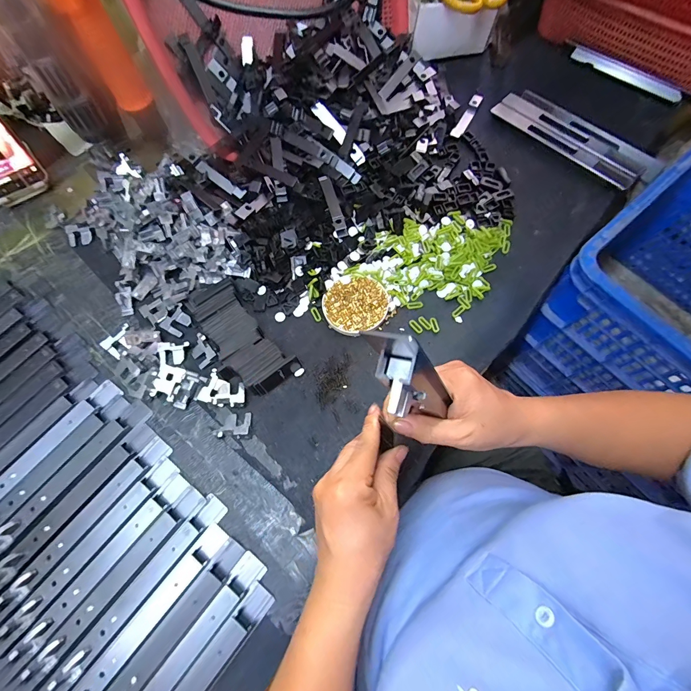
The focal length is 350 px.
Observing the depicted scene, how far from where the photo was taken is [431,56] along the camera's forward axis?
0.562 m

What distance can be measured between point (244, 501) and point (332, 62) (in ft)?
1.886

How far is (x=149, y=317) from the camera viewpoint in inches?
16.34

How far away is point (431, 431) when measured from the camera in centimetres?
26.7

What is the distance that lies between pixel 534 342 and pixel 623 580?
0.405 metres

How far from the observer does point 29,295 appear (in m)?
0.441

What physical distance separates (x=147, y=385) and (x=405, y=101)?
501mm

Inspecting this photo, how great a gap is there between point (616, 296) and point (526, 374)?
25.4 centimetres

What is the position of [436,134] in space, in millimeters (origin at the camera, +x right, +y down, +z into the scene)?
(130, -301, 503)

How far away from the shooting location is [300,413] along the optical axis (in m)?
0.378

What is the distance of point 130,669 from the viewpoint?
0.288m

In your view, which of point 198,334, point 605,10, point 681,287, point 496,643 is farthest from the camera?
point 681,287

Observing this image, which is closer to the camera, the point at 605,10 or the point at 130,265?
the point at 130,265

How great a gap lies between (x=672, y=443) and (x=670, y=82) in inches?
21.97

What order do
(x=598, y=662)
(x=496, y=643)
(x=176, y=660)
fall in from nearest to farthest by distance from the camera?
(x=598, y=662)
(x=496, y=643)
(x=176, y=660)

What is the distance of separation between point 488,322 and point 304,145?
338 millimetres

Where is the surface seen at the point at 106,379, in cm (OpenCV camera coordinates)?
(-27.1, 3.8, 39.8)

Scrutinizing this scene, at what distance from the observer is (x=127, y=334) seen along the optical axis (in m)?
0.399

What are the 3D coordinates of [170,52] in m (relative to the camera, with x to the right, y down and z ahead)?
(-0.229, -0.384, 0.461)

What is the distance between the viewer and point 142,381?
38.9 cm

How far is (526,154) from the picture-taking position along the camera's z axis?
1.650ft

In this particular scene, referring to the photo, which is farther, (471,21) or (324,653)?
(471,21)

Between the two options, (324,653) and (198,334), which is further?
(198,334)
